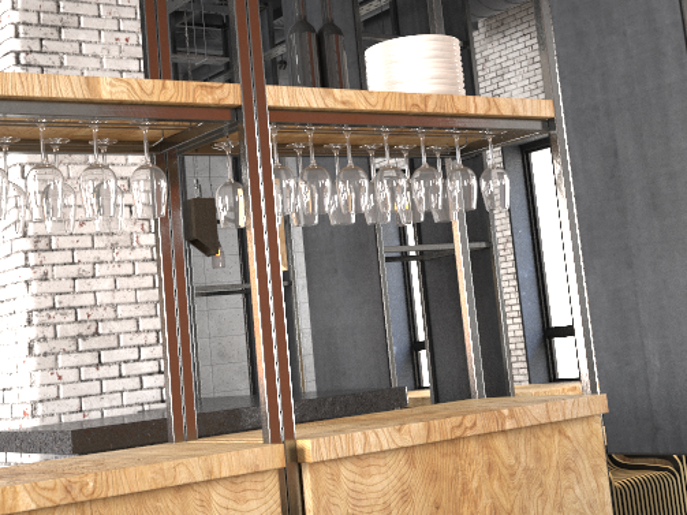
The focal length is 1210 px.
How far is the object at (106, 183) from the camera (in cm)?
357.9
